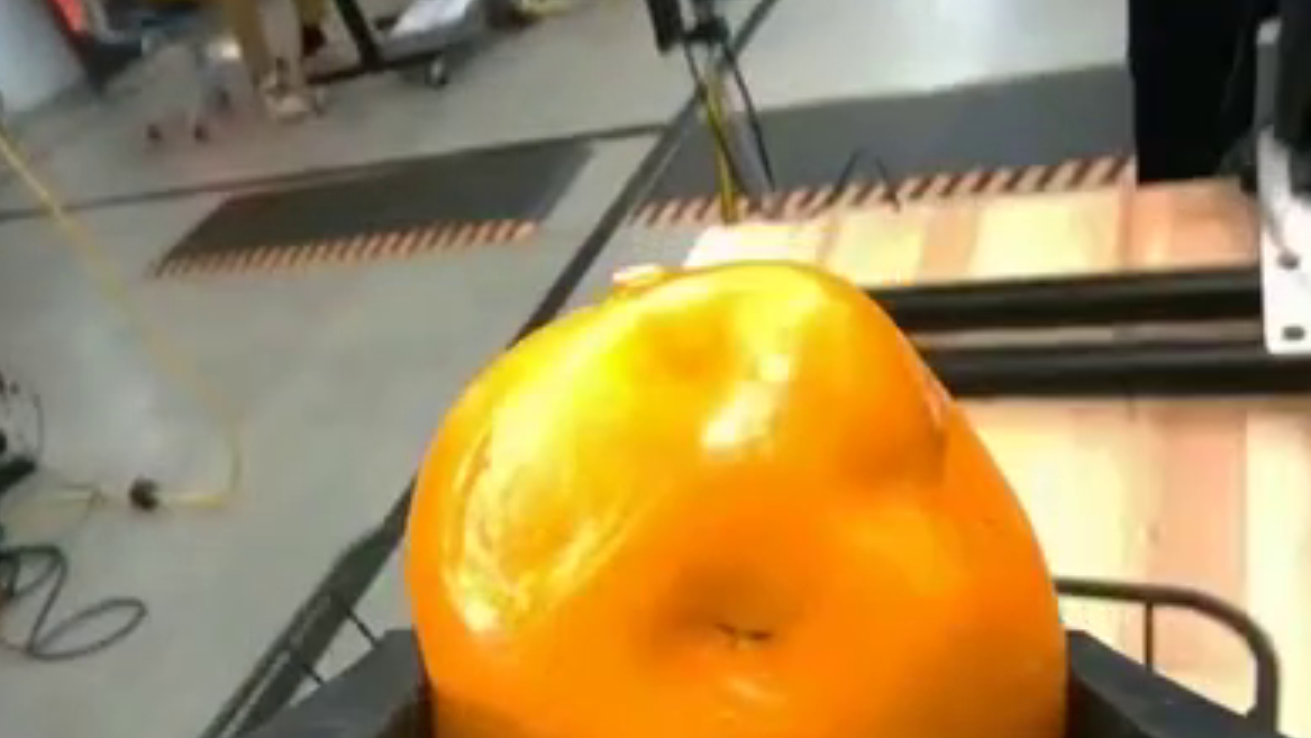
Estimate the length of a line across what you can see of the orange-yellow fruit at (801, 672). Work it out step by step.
Physical size ≈ 5.3 cm
Edge pixels: (429, 672), (1063, 672)
Size in pixels = 1063 - 429 = 634 px
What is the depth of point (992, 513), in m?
0.093
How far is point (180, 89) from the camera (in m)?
5.049
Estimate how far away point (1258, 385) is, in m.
0.464
